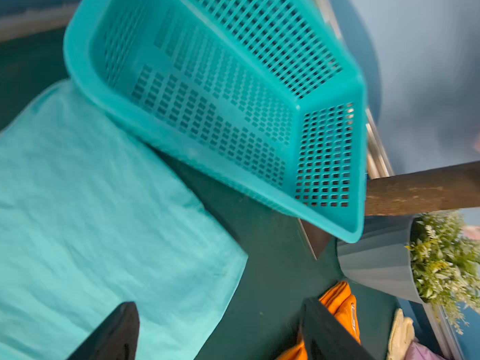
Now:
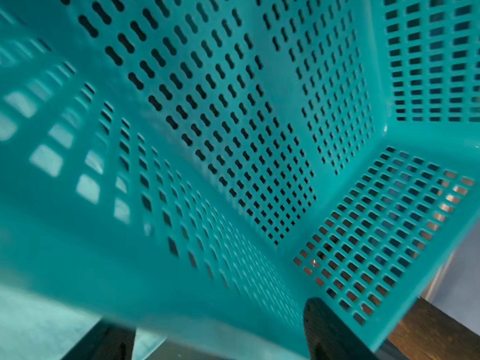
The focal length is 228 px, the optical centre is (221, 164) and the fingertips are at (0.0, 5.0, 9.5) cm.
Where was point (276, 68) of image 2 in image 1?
[221, 105]
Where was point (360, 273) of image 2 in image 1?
[331, 182]
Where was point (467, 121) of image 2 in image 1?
[328, 79]
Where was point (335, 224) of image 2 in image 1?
[303, 169]
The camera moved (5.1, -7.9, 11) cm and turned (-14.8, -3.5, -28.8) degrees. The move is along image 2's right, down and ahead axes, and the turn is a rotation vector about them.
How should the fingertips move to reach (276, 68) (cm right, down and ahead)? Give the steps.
Same point in image 1: (221, 105)
Lens distortion: small, but non-square pixels can throw off triangulation
Depth ≈ 16.7 cm
Right of the camera ≈ 4.0 cm
Down from the camera ≈ -6.6 cm
Offset = (right, down, depth) - fingertips = (4.0, -6.6, 16.7) - (0.0, 5.0, 9.5) = (4.0, -11.6, 7.2) cm
Would closing now pinch that exact spot? no
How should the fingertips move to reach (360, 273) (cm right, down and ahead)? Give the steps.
Same point in image 1: (331, 182)
Lens distortion: small
Corrected for the turn = (331, 182) rotated by (14.8, 3.5, 28.8) degrees = (338, 180)
Shift in y = 180 - 273 = -93 px
Pixels from centre = 180 - 164 = 16 px
Depth = (focal length · move down - pixels from centre · move ahead) / shift = (228 · (-7.9) - 16 · 11) / (-93) = (-1801.2 - 176) / (-93) = -1977.2 / (-93) = 21.3 cm
Right of the camera ≈ 13.0 cm
Down from the camera ≈ 9.5 cm
Offset = (right, down, depth) - fingertips = (13.0, 9.5, 21.3) - (0.0, 5.0, 9.5) = (13.0, 4.5, 11.8) cm
Would closing now pinch that exact spot? no
